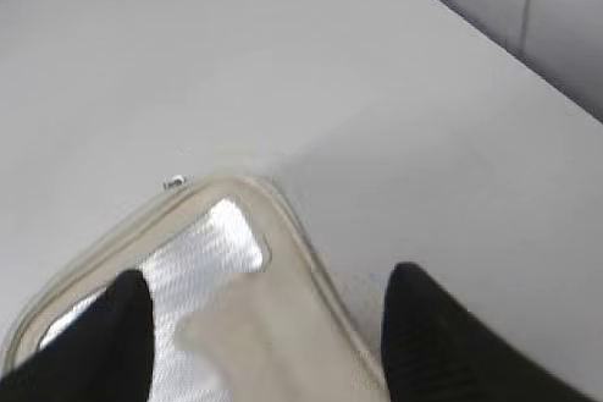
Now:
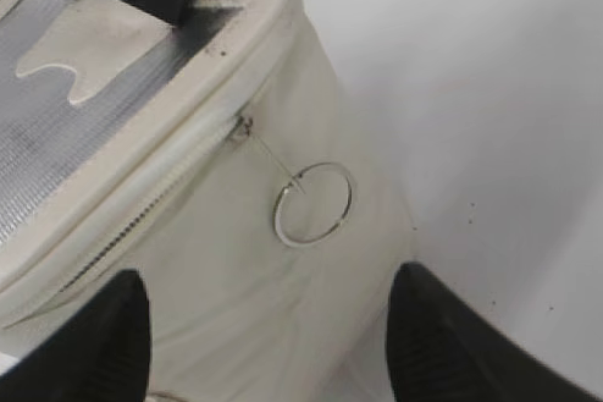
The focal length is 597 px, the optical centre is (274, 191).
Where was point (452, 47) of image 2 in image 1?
[557, 342]
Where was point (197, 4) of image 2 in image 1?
hidden
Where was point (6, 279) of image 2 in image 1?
out of view
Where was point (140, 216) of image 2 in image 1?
out of view
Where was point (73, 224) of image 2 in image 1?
out of view
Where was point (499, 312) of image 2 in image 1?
out of view
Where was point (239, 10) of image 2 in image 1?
out of view
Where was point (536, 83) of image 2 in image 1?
out of view
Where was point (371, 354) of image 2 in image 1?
out of view
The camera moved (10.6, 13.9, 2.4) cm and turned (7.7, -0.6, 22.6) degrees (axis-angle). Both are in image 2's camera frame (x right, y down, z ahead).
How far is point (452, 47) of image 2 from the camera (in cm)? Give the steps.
In image 1: (557, 342)
Lens distortion: small
Corrected for the turn = (557, 342) rotated by (-7.7, 0.6, -22.6) degrees = (627, 301)
Disparity in y = 301 − 47 = 254 px
Pixels from centre = 301 − 191 = 110 px
Depth = (focal length × move down − pixels from centre × move ahead) / disparity = (597 × 13.9 − 110 × 2.4) / 254 = (8298.3 − 264) / 254 = 8034.3 / 254 = 31.6 cm
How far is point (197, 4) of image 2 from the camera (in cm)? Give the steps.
In image 1: hidden, so can't triangulate
Estimated depth ≈ 19.1 cm
